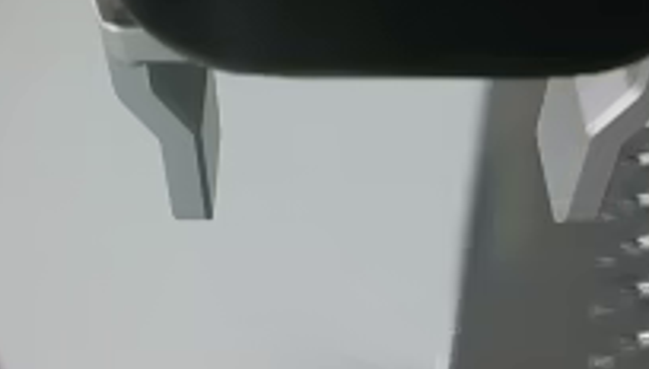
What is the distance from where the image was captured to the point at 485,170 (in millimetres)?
382

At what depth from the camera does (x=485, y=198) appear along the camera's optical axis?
37.3 cm

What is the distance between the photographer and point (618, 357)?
0.33 metres

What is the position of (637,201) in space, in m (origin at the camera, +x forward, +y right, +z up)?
(0.370, 0.119, -0.007)

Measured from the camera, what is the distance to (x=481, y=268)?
353 millimetres

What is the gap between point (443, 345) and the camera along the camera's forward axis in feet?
1.10

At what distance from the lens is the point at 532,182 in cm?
37.5

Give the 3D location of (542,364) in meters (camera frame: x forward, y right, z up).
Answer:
(0.329, 0.073, -0.060)

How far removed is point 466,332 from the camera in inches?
13.30

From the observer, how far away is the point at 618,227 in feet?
1.19

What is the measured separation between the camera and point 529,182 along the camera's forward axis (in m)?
0.38
